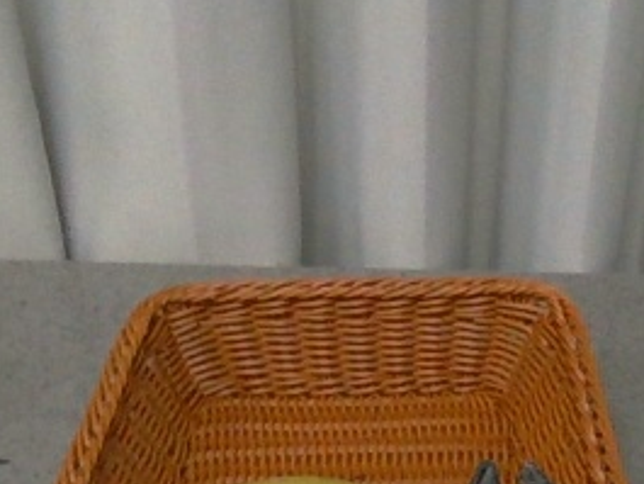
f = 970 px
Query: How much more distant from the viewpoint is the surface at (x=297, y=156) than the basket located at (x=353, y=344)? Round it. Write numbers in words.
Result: fourteen centimetres
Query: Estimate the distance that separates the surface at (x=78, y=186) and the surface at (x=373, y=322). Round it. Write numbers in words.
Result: twenty-eight centimetres
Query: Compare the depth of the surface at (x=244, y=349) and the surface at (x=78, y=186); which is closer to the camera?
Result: the surface at (x=244, y=349)
